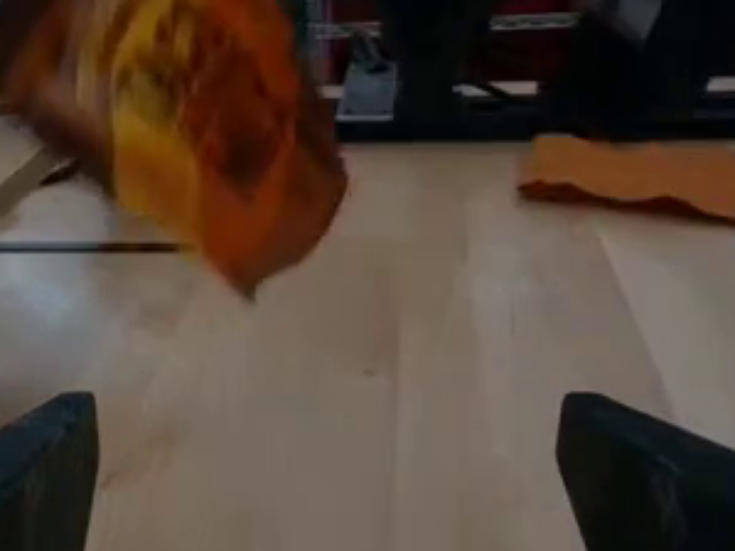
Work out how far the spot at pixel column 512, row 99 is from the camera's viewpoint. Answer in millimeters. That's 744 mm.
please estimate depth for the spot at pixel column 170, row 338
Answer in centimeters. Estimated at 44.9 cm.
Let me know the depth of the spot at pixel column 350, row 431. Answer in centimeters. I'd estimate 37.8 cm.
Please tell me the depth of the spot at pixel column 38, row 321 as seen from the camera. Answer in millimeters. About 466 mm from the camera.
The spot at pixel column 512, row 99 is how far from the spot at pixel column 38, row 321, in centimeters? Approximately 47.0 cm.
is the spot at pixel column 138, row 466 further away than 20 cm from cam yes
